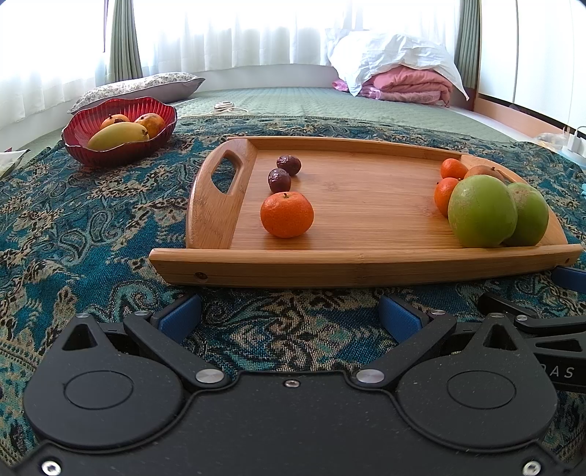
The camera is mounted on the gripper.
**Question:** Compare the depth of the red bowl at (109, 152) and the wooden tray at (366, 264); which is closer to the camera?
**Answer:** the wooden tray

**Question:** Which of the spot at pixel (451, 427) and the spot at pixel (414, 172) is at the front, depth-wise?
**Answer:** the spot at pixel (451, 427)

**Question:** From the spot at pixel (414, 172), how far is the mango at (119, 135)? Use centimetres. No need to be exact.
**Answer:** about 42 cm

**Question:** Find the distance between the wooden tray at (366, 264) and the red bowl at (109, 152). Use centimetres. No need to be exact.
**Answer:** about 38 cm

**Question:** does the mango at (119, 135) exceed 60 cm in distance from the camera
Answer yes or no.
**Answer:** no

**Question:** Find the distance between the spot at pixel (322, 22) and the camera. Use centimetres. No need to be exact.
**Answer:** about 127 cm

